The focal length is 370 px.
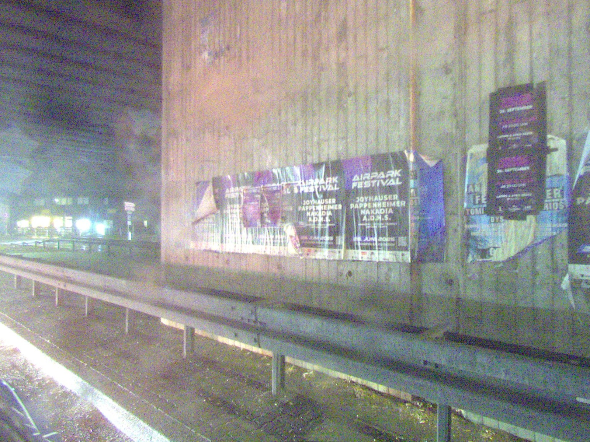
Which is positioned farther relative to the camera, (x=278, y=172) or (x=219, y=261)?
(x=219, y=261)

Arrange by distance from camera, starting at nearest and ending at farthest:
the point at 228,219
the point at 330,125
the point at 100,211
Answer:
the point at 330,125 < the point at 228,219 < the point at 100,211

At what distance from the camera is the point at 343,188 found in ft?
10.2

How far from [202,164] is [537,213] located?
3.50 metres

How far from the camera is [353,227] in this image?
3034mm

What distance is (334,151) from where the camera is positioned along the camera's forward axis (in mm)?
3192

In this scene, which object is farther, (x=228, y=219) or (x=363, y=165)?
(x=228, y=219)

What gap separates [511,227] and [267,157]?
2.31 metres

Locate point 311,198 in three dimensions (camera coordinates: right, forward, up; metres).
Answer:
(0.15, 3.33, 0.20)

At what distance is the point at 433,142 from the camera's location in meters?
2.64

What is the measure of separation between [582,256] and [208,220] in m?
3.58

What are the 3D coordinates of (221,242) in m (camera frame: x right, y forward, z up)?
(-0.83, 4.20, -0.23)

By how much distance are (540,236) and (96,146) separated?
18.2m

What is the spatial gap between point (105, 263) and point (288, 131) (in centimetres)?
1311

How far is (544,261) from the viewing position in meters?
2.17

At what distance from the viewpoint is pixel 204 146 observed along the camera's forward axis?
447 centimetres

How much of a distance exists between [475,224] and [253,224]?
86.8 inches

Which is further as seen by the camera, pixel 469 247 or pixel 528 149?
pixel 469 247

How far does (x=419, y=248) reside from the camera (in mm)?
2649

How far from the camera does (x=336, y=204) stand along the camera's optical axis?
3.15 metres

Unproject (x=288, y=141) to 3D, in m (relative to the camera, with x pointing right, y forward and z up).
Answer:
(-0.05, 3.56, 0.74)

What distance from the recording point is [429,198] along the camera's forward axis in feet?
8.80

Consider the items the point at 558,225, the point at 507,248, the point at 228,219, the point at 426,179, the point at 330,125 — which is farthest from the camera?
the point at 228,219
